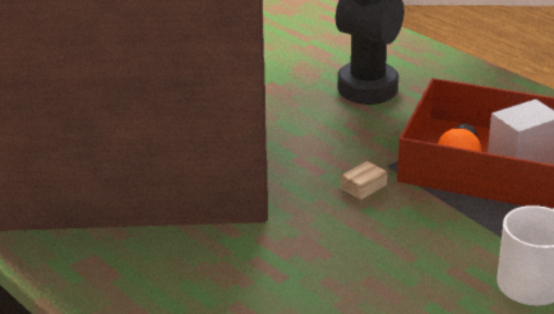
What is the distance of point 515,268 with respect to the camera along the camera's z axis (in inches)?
48.98

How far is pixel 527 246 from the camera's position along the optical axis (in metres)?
1.22

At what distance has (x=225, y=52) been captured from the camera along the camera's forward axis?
1.28 metres

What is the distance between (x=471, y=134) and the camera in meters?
1.48

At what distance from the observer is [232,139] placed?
4.420 feet

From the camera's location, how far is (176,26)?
1.26m

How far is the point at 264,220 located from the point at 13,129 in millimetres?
357

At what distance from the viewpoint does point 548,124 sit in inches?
56.82

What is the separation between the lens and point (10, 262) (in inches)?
53.47

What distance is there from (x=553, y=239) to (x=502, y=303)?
11.0 centimetres

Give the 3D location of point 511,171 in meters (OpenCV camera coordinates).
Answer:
(0.330, 0.021, 1.417)

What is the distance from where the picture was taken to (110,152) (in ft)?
4.44

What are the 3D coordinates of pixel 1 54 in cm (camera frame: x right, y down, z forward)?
(-34.1, -12.8, 127.4)

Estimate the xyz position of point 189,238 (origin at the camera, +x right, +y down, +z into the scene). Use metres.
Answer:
(-0.118, 0.110, 1.394)

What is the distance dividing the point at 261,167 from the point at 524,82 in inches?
24.08
